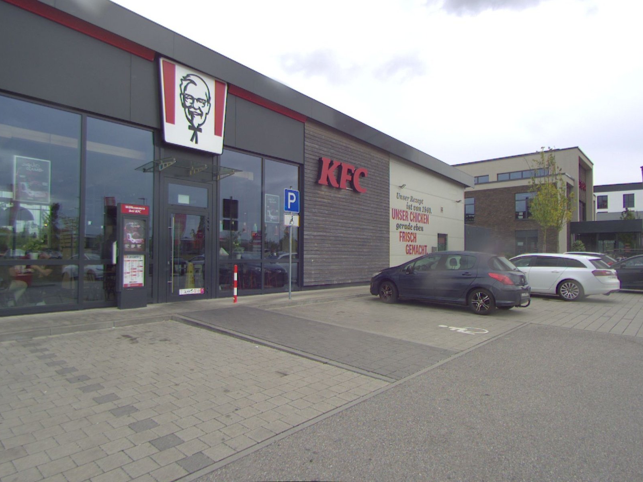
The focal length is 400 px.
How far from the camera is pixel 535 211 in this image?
17042 millimetres

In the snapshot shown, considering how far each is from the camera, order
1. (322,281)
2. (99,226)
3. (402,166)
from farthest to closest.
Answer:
1. (402,166)
2. (322,281)
3. (99,226)

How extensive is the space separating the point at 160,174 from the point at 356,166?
796 cm

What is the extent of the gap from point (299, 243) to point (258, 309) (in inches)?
199

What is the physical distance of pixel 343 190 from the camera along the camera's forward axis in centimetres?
1498

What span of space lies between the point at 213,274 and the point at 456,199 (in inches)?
668

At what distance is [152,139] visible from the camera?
935cm

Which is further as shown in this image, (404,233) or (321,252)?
(404,233)

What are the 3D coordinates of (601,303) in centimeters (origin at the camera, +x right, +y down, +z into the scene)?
(787, 170, 1159)

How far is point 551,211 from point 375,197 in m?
7.38

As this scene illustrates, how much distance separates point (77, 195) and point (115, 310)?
252 centimetres

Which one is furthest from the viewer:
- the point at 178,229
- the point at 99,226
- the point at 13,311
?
the point at 178,229

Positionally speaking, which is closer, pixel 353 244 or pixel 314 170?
pixel 314 170

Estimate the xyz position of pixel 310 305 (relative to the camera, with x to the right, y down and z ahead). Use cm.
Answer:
(-27, 150, 952)

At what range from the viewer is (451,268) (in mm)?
10167

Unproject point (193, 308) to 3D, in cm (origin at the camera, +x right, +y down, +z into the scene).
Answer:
(-267, 136, 813)

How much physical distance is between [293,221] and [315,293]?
2.09 m

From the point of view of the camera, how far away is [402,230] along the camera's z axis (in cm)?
1852

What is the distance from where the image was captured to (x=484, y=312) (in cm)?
939

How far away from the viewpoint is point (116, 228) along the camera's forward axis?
8417 millimetres

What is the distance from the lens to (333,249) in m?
14.5

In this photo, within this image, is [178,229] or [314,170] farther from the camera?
[178,229]

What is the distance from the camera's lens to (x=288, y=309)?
9.05 meters
